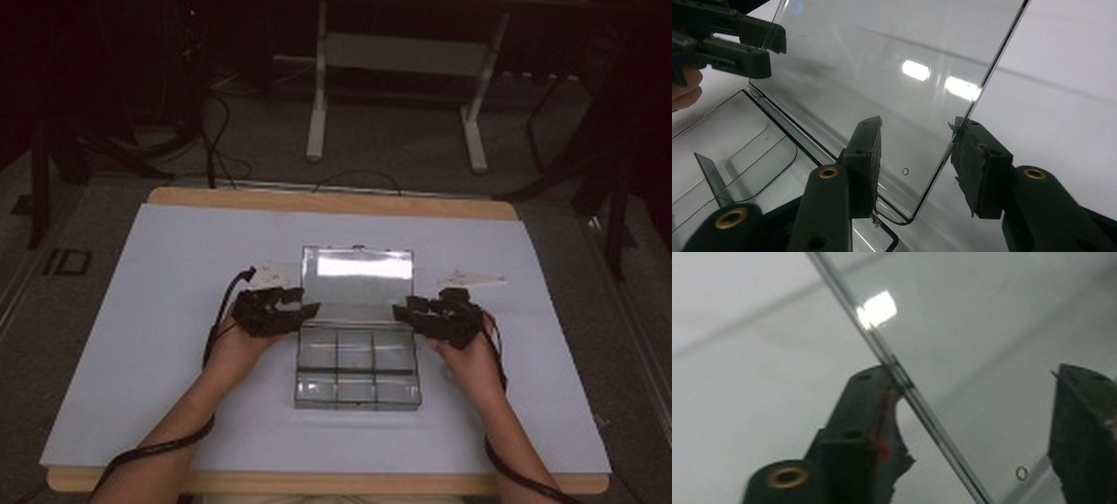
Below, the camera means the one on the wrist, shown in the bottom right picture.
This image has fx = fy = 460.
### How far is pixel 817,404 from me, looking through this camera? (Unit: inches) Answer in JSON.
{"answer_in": 7}

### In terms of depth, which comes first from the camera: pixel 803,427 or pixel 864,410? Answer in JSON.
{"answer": "pixel 864,410"}

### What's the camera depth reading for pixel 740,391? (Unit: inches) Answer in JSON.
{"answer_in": 7}

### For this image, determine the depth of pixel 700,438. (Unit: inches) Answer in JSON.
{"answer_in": 7}

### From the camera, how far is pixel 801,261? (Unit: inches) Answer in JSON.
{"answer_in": 9}

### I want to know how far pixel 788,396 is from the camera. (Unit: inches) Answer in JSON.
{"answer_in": 7}

